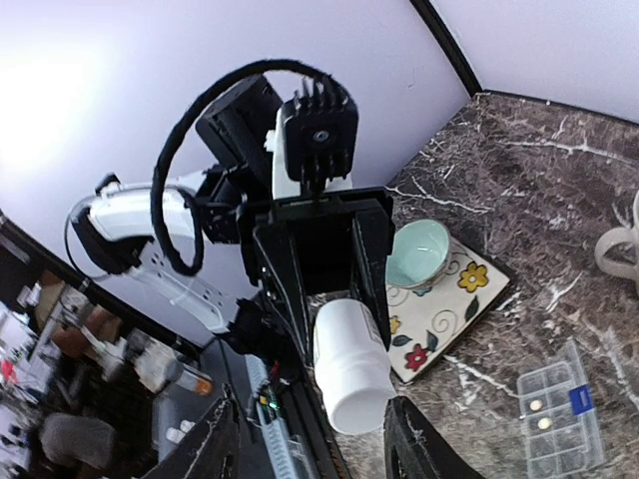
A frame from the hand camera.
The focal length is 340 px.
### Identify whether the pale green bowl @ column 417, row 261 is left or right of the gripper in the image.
The answer is right.

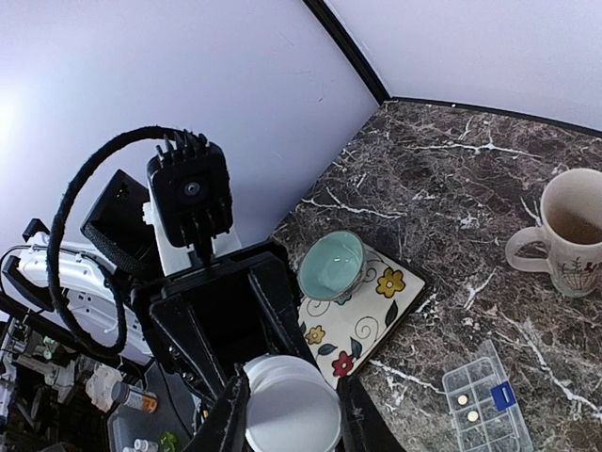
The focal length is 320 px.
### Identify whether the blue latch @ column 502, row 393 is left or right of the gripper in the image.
The answer is right.

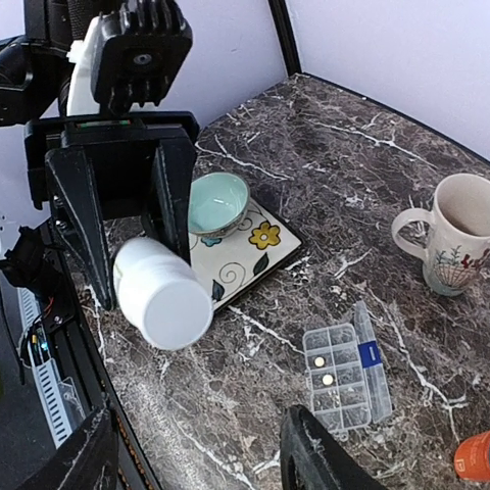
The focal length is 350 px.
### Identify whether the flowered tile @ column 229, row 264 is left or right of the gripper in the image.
The answer is right.

